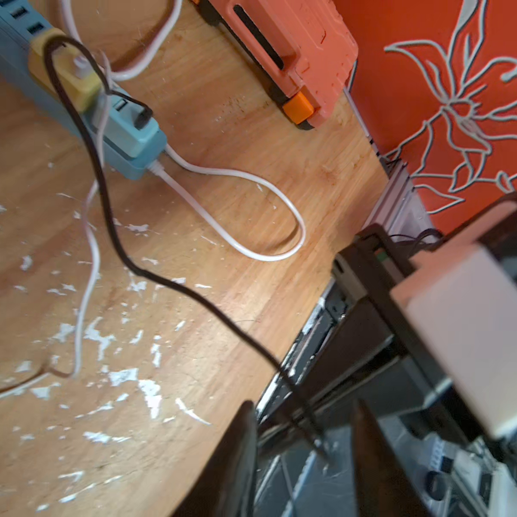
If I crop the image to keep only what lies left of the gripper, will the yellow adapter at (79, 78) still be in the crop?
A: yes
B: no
A: yes
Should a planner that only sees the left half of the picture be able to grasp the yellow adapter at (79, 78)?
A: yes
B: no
A: yes
